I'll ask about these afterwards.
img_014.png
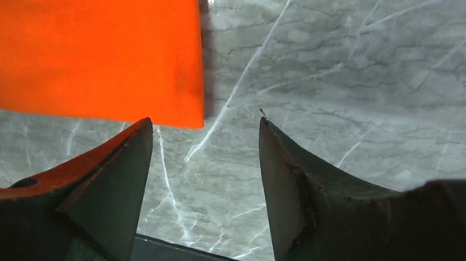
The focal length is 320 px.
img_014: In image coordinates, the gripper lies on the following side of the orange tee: right.
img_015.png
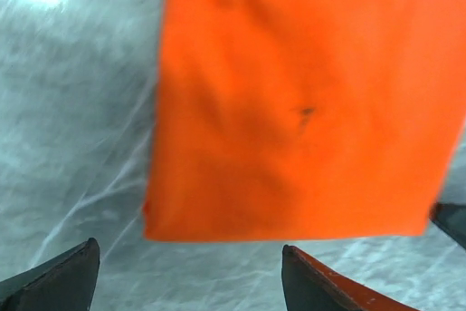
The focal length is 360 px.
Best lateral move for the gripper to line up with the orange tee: right.
